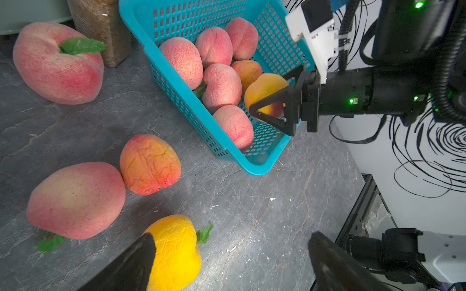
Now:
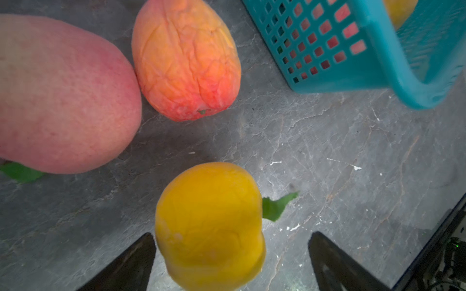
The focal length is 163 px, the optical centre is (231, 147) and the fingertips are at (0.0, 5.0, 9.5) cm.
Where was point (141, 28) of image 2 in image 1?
[126, 157]
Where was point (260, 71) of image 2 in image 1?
[198, 151]
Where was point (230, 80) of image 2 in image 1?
[173, 173]
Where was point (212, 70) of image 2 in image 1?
[163, 172]
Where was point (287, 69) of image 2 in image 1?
[213, 149]
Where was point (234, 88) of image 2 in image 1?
[176, 175]
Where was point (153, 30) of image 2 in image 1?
[133, 159]
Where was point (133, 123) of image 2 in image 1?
[122, 204]
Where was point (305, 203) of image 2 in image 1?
[238, 230]
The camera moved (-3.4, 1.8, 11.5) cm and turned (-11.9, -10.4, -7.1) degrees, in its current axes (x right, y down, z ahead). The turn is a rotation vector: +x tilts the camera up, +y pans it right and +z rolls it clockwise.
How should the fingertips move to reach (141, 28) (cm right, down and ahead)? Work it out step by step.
In image 1: (126, 157)
Lens distortion: small, but non-square pixels can throw off triangulation
Depth by eye ≈ 8.9 cm
Right of the camera ≈ -4.9 cm
Down from the camera ≈ -6.1 cm
Offset = (right, down, depth) - fingertips = (-4.9, -6.1, 8.9) - (0.0, 5.0, 9.5) = (-4.9, -11.1, -0.6) cm
Between the fingers? no
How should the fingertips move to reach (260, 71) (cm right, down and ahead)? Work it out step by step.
In image 1: (198, 151)
Lens distortion: small, but non-square pixels can throw off triangulation
Depth by eye ≈ 17.6 cm
Right of the camera ≈ 3.2 cm
Down from the camera ≈ -7.6 cm
Offset = (right, down, depth) - fingertips = (3.2, -7.6, 17.6) - (0.0, 5.0, 9.5) = (3.2, -12.6, 8.1) cm
Between the fingers? no
